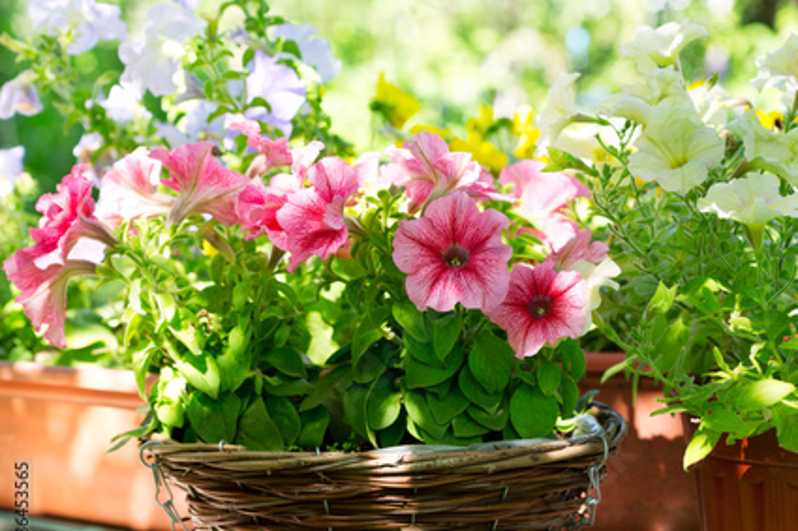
Looking through the camera, the white petunia flower at x=753, y=199 is about 1014 mm away.
Between the spot at x=661, y=453 and the pink petunia flower at x=453, y=256, the object deeper in the scene is the spot at x=661, y=453.
Along the camera's viewing axis, the woven basket rim at x=404, y=453 is 995 mm out.
The camera is separated from the spot at x=372, y=269 by 1047 mm.
From where the picture was taken, the spot at x=430, y=456 is about 990 mm away.
The estimated depth of the spot at x=438, y=361 from the camera is 1025 mm.
